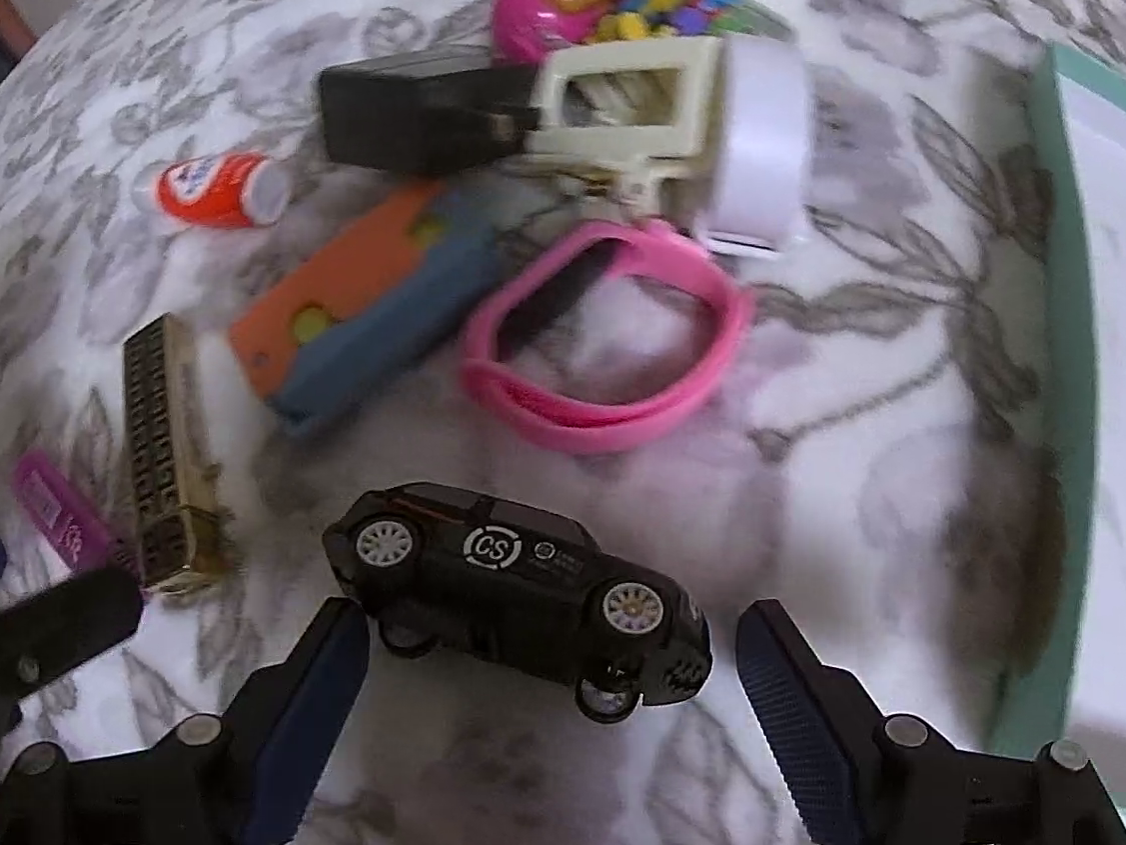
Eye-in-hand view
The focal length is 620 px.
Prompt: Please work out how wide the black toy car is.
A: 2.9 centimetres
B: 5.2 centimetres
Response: A: 2.9 centimetres

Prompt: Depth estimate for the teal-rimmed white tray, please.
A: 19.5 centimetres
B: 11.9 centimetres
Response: B: 11.9 centimetres

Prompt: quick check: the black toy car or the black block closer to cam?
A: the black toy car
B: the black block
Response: A: the black toy car

